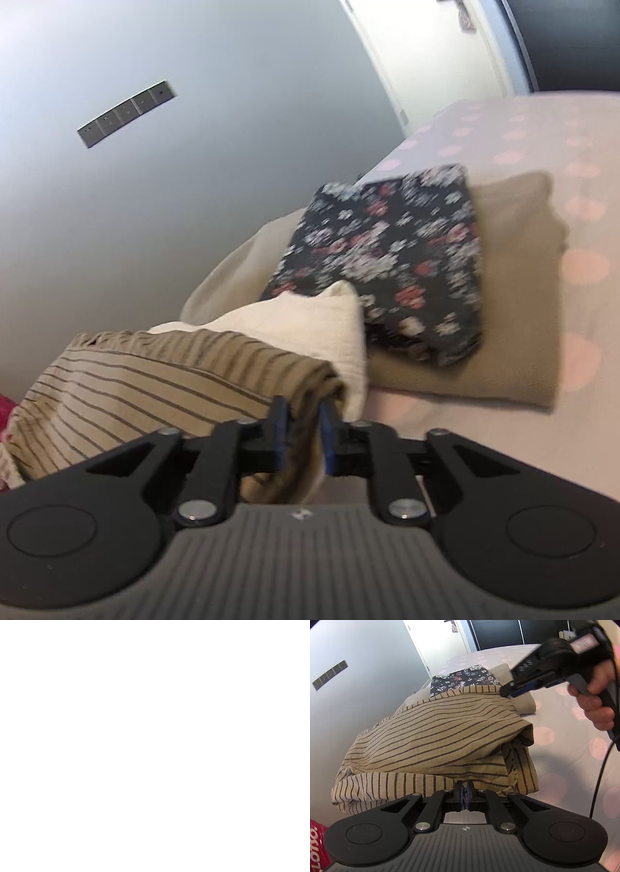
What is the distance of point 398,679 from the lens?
1481mm

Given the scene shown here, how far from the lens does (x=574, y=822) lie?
51 millimetres

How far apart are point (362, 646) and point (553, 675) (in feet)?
5.461

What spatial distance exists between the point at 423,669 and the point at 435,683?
1.904 metres

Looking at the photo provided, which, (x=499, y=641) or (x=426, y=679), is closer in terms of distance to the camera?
(x=499, y=641)

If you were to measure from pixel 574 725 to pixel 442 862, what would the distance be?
45.5 centimetres

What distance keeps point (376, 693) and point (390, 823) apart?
5.096ft

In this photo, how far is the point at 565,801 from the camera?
8.88 inches

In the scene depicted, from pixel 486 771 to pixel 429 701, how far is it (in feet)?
0.505

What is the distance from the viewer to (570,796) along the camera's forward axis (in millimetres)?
227

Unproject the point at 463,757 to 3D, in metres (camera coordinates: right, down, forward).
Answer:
(-0.004, 0.009, 0.142)

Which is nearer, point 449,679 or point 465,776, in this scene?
point 465,776

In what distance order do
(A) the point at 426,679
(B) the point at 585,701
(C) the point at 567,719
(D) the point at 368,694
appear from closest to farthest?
(B) the point at 585,701 → (C) the point at 567,719 → (D) the point at 368,694 → (A) the point at 426,679

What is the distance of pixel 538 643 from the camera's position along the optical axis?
5.154 feet

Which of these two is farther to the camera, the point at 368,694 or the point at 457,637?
the point at 457,637

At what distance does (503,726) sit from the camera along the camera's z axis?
146mm

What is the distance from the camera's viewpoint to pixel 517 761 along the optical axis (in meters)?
0.167

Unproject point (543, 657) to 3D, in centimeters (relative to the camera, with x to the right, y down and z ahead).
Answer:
(7.5, -9.0, 10.7)

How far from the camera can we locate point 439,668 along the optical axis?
207.0 cm

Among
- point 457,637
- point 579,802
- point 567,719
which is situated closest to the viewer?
point 579,802

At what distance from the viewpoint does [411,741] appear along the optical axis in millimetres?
176

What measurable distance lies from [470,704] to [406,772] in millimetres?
123

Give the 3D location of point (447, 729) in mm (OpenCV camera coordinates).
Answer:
(-23, -22, 168)
